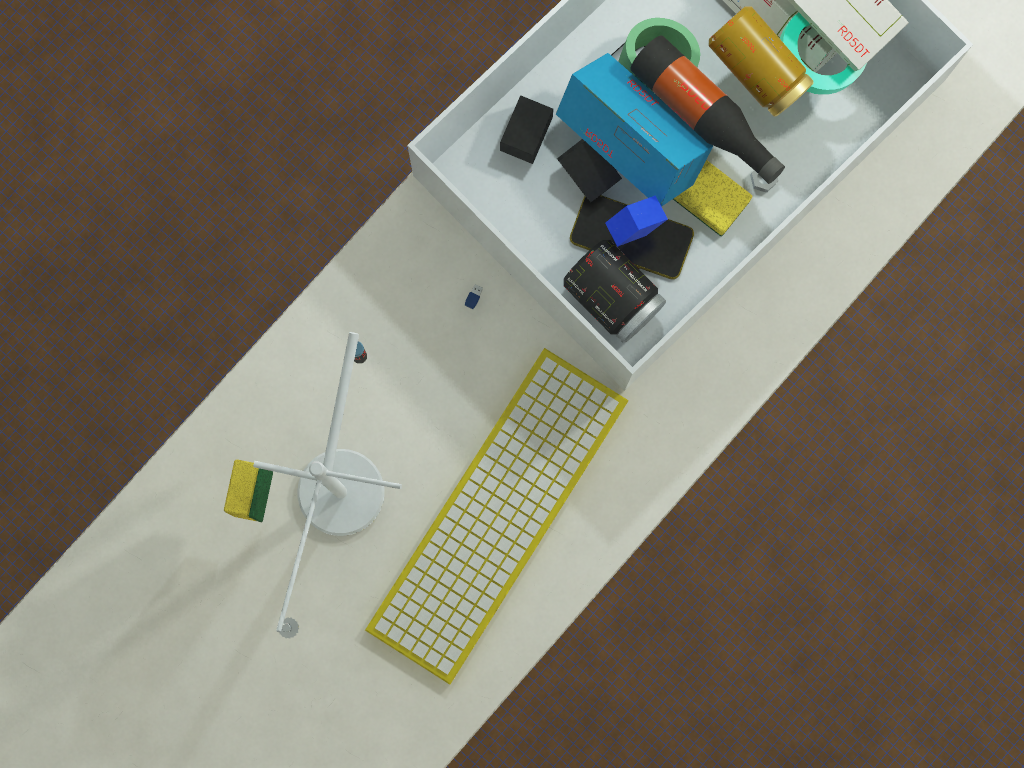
Tell me how far it is between the jar seen at 760,61 and the box seen at 589,170.
roughly 0.27 metres
Tell me how far it is between the bottle seen at 702,105 and the spot at pixel 979,471.
roughly 1.03 metres
Tell me how far it is between the spot at pixel 523,142 and the spot at pixel 434,108.
roughly 0.74 metres
Tell me how far it is between the spot at pixel 731,215 and the spot at pixel 596,413.
roughly 0.31 metres
Tell me how far it is between the spot at pixel 532,105 and the spot at pixel 418,147.
roughly 0.19 metres
please estimate depth for the box seen at 589,170
Maybe 2.71 metres.
